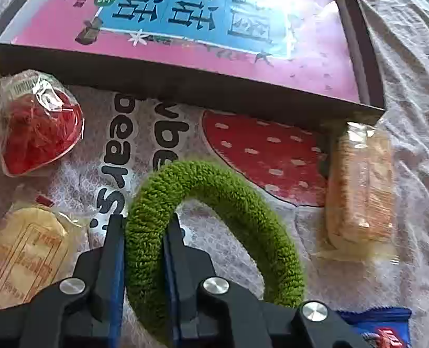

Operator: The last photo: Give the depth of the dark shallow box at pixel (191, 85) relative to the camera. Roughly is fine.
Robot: 20 centimetres
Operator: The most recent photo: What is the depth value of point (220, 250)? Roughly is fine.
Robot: 17 centimetres
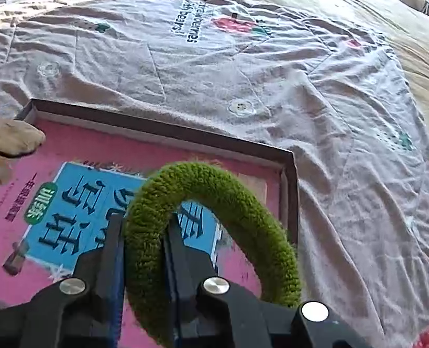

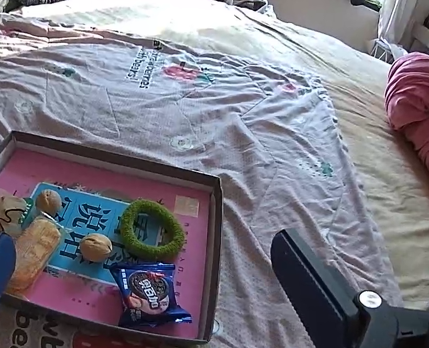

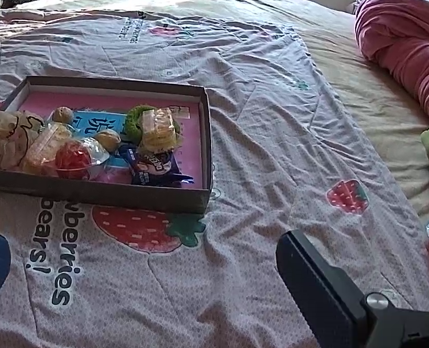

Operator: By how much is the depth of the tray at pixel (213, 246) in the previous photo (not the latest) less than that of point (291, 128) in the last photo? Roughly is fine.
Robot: 13 centimetres
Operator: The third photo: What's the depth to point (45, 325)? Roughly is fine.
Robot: 26 centimetres
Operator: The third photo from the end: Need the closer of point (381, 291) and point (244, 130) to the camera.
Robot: Point (381, 291)
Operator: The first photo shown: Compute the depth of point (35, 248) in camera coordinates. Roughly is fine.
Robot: 13 centimetres
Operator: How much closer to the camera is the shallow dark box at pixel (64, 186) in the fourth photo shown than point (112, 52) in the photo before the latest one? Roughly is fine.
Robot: 36 centimetres
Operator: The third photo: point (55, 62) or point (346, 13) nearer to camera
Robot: Point (55, 62)
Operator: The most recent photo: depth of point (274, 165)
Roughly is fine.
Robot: 42 centimetres
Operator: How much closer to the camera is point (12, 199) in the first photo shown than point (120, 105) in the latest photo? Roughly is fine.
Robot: 32 centimetres
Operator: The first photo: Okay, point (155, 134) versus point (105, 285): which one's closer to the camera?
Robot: Point (105, 285)
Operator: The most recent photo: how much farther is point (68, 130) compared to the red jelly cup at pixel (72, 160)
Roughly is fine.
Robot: 7 centimetres
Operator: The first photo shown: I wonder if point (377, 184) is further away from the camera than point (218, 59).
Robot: No
